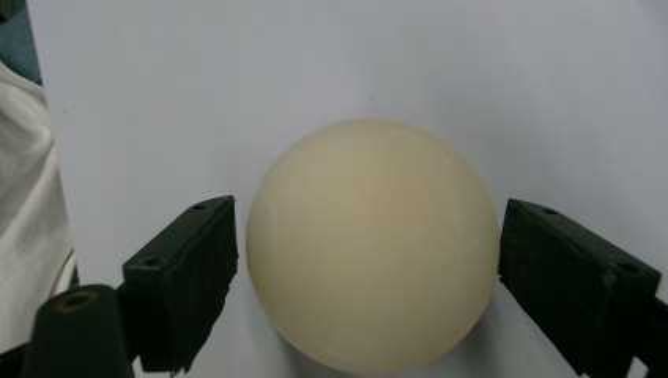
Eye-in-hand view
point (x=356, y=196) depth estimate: 0.085 meters
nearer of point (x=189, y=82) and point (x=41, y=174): point (x=189, y=82)
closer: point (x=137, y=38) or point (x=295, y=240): point (x=295, y=240)
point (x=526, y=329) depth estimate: 0.108 meters
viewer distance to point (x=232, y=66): 0.134 meters
